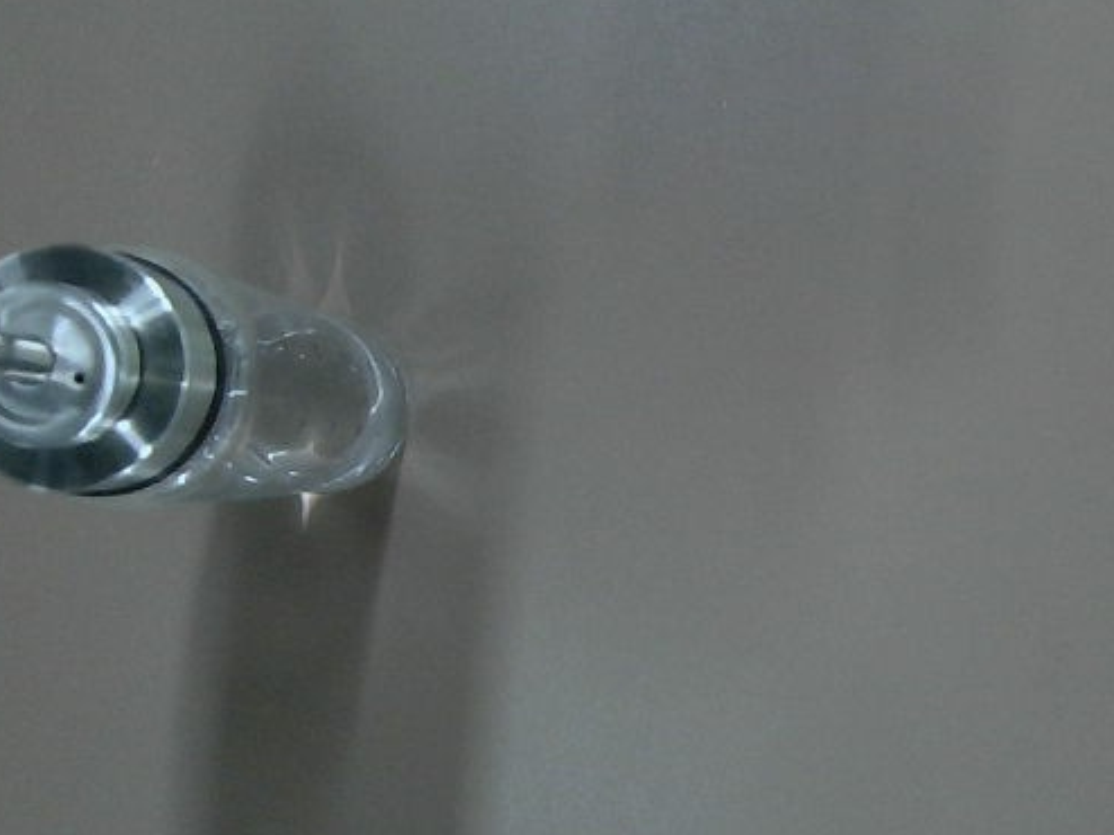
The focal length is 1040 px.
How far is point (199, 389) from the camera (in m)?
0.220
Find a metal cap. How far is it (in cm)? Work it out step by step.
Position in the image: (91, 344)
Edges: (94, 251), (94, 493)
Size in the image = 493 - 251 = 242 px
Actual size ≈ 4.9 cm
Depth = focal length × actual size / size in the image = 1040 × 4.9 / 242 = 21.1 cm
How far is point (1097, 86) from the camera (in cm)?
38.9
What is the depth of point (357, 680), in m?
0.374
